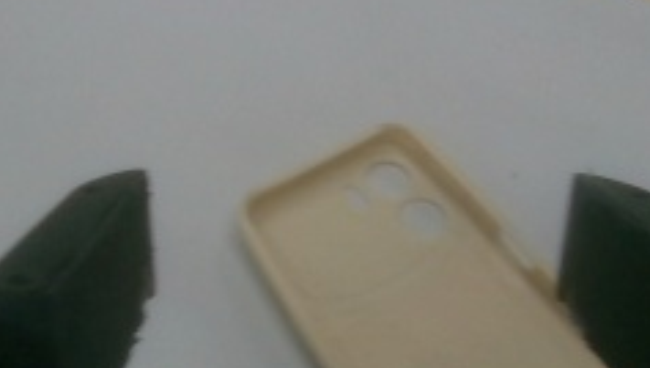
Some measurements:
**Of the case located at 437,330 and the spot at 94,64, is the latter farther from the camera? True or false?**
true

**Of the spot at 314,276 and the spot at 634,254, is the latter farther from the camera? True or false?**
false

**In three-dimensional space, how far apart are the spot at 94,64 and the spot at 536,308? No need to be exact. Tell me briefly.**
Measured point to point, the spot at 94,64 and the spot at 536,308 are 8 inches apart.

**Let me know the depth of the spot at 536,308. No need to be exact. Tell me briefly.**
From the lens, the spot at 536,308 is about 8 inches away.

